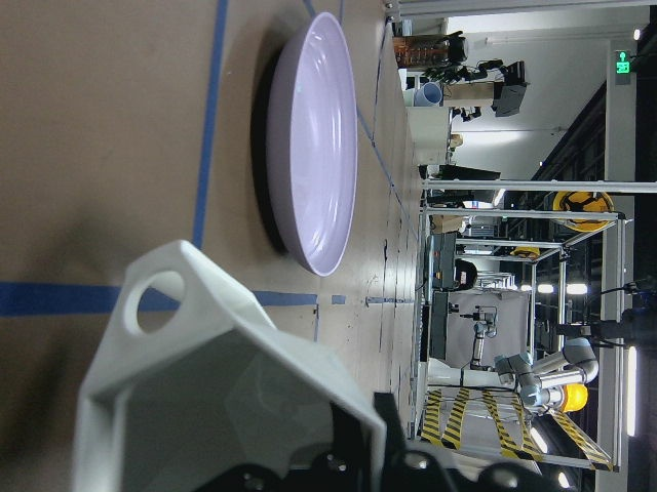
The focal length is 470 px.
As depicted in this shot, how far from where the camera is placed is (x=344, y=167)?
1.505ft

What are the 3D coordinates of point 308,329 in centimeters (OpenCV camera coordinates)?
(-2.2, 7.7, 43.2)

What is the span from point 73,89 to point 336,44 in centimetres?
27.1

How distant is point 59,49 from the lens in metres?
0.146

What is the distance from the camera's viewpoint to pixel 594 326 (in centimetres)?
84.7

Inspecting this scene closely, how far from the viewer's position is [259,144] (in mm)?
300

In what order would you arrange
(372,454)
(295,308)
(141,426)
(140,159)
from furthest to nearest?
(295,308)
(140,159)
(141,426)
(372,454)

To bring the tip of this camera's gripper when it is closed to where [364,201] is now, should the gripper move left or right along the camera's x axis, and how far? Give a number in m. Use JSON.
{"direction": "right", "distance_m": 0.034}

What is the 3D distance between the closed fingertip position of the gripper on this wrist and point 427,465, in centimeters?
5.0

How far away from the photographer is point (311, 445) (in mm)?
161

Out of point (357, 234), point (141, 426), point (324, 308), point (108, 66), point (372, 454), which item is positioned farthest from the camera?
point (357, 234)

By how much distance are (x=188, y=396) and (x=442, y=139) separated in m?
1.449

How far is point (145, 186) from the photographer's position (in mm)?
192

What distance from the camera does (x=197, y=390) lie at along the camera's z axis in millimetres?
155

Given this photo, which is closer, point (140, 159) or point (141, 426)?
point (141, 426)

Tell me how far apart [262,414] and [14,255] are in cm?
9.2

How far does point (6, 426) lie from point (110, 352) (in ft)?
0.111

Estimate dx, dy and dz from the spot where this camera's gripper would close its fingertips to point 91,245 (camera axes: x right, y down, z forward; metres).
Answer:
(-0.095, -0.058, 0.004)

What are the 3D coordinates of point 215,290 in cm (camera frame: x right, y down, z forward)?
(-3.7, 1.4, 14.8)

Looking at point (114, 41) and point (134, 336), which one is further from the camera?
point (114, 41)

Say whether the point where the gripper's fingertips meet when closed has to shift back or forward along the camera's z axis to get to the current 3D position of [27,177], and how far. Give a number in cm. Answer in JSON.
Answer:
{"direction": "back", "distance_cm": 2.2}

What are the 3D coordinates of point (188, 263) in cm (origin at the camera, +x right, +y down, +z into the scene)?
(-4.8, 0.6, 15.7)

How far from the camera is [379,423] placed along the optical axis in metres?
0.132

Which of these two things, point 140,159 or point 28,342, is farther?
point 140,159

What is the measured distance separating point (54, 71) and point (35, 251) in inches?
2.19

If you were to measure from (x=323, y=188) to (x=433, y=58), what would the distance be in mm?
1065

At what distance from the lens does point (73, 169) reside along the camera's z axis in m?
0.155
